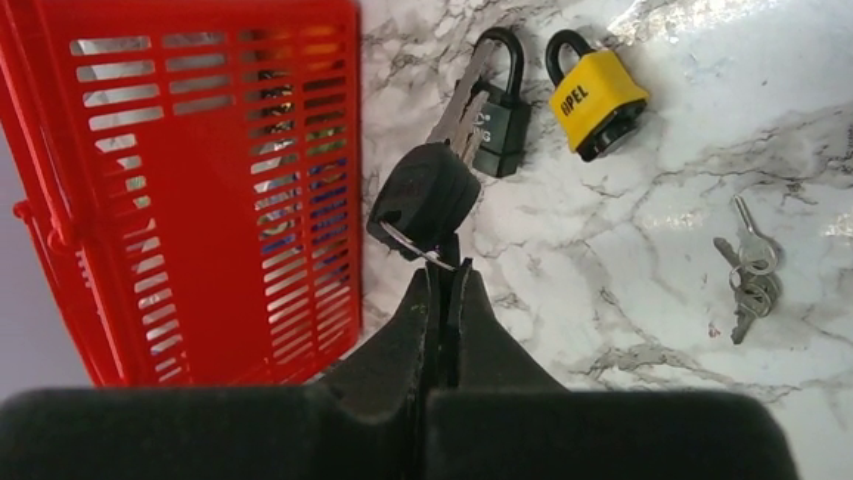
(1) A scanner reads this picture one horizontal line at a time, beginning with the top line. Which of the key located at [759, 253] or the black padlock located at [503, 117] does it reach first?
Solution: the black padlock
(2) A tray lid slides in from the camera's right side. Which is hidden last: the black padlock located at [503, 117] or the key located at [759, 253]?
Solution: the black padlock
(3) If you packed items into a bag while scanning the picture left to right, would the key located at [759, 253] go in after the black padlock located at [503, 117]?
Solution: yes
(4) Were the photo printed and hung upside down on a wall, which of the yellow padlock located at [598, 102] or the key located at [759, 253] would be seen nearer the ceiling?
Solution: the key
